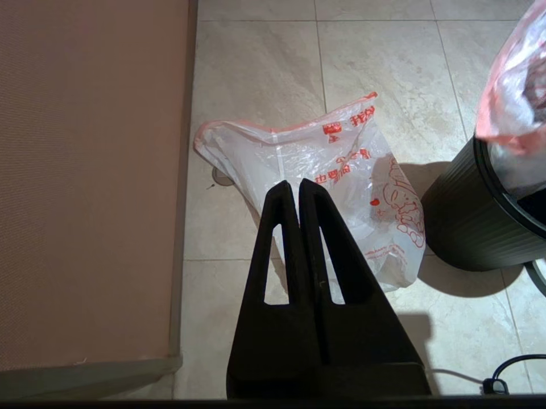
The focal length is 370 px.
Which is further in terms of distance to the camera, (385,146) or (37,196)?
(385,146)

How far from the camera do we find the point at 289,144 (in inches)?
30.37

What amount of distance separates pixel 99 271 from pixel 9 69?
0.616 feet

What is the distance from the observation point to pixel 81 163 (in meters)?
0.318

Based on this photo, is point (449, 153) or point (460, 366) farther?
point (449, 153)

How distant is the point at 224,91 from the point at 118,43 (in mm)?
461

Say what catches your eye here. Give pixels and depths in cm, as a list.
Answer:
- new bag [330, 170]: 73.7 cm

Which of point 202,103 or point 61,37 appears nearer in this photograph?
point 61,37

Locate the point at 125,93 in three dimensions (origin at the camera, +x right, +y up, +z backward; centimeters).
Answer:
(-17.1, 12.9, -42.6)

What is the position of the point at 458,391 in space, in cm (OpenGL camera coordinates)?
(32.2, -32.5, -64.9)

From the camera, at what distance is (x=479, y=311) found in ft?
2.251

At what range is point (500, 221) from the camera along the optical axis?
0.492m

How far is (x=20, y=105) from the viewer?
9.47 inches

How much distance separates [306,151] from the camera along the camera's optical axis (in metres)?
0.763

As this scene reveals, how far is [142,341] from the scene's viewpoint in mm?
452

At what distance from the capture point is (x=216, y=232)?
2.324 feet

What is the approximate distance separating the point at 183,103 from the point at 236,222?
0.270 metres

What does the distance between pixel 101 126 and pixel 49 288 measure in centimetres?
16.5
